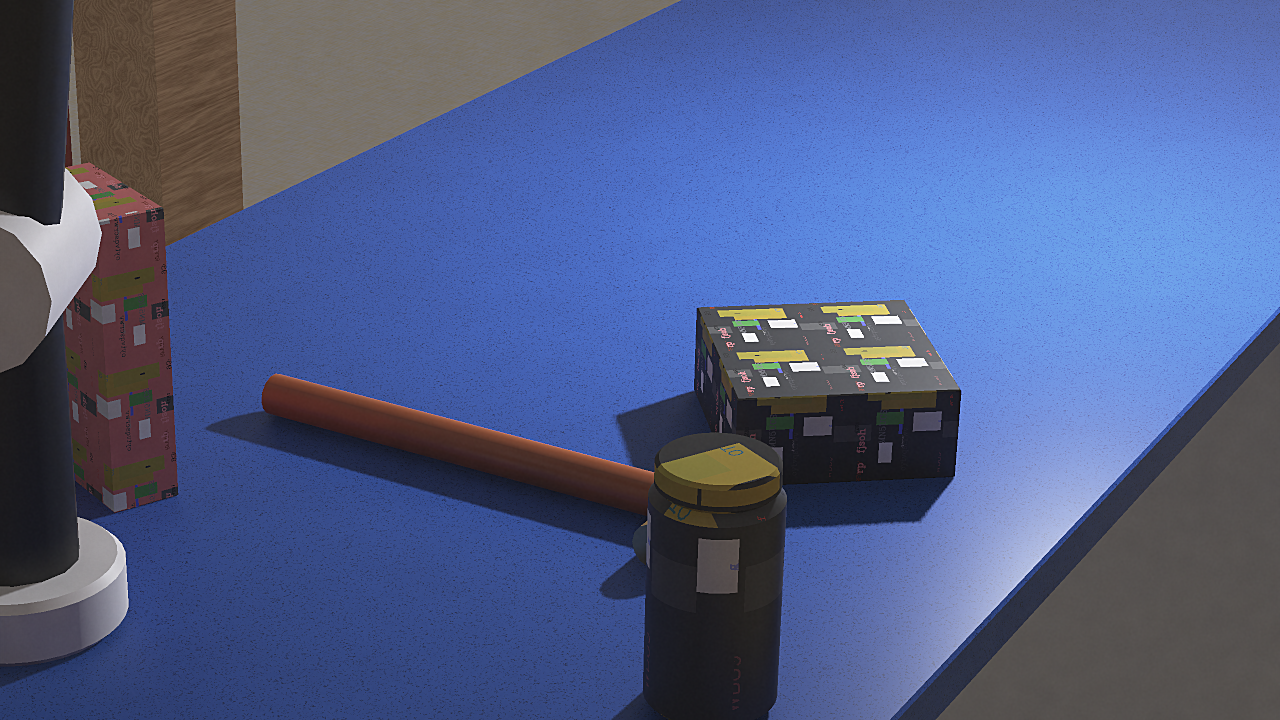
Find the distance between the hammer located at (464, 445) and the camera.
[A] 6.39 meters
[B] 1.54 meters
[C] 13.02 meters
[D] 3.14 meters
B

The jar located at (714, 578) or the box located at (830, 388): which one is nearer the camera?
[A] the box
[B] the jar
B

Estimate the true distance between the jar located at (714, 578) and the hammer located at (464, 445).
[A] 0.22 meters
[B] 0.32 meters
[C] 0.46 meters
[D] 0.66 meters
B

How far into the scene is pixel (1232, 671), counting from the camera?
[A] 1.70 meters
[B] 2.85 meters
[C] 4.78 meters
B

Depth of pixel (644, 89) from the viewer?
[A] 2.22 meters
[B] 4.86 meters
A

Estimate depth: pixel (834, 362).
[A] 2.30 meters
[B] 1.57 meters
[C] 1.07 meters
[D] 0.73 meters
B

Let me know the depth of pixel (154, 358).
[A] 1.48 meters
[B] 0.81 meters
A

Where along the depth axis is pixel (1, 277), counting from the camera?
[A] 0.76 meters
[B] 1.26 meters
B

